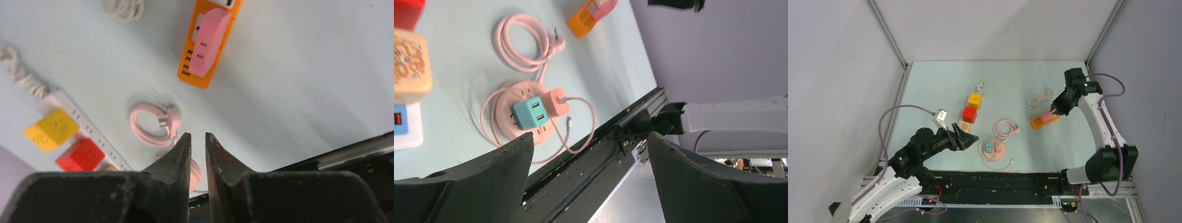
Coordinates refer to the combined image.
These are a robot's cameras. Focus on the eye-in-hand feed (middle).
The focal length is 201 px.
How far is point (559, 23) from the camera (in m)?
0.441
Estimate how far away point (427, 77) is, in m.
0.179
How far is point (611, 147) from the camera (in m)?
0.499
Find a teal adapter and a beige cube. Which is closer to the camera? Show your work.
Teal adapter: pixel (530, 114), depth ≈ 26.9 cm
Beige cube: pixel (409, 65), depth ≈ 17.1 cm
Compare the depths: 17.1 < 26.9
Closer: beige cube
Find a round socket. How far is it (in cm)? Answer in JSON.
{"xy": [515, 92], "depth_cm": 30.5}
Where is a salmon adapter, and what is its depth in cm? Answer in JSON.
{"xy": [557, 102], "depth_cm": 30.7}
